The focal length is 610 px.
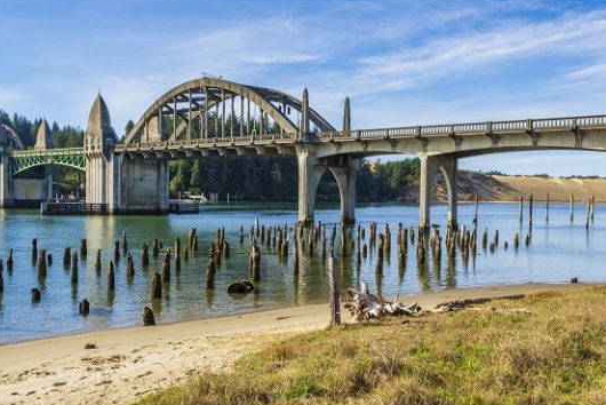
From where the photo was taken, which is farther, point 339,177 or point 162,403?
point 339,177

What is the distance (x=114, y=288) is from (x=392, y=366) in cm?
1994

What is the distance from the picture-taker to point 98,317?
2046 cm

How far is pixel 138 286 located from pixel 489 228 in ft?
175

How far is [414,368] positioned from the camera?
932 centimetres

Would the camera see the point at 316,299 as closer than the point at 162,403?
No

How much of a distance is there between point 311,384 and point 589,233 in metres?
61.0

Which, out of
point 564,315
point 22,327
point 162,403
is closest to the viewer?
point 162,403

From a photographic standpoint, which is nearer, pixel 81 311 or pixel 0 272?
pixel 81 311

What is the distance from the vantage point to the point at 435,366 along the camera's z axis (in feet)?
31.7

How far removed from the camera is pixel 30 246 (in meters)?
44.4

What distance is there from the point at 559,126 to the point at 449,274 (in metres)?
18.0

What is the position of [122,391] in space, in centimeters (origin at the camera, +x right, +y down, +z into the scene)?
(-308, 324, 1024)

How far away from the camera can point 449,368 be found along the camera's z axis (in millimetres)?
9637

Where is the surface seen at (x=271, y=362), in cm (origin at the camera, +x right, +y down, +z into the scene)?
(-58, 289, 1106)

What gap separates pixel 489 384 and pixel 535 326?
12.5ft

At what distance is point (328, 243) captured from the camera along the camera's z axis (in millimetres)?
49940

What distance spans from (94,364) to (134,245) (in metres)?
36.2

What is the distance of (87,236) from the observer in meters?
55.8

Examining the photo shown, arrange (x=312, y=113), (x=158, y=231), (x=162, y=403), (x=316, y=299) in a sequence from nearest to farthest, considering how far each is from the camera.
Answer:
(x=162, y=403)
(x=316, y=299)
(x=158, y=231)
(x=312, y=113)

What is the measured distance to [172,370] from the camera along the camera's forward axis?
38.5 feet

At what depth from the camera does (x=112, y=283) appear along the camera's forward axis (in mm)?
25734

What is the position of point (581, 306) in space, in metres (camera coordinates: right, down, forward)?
(6.61, 2.48, 15.19)
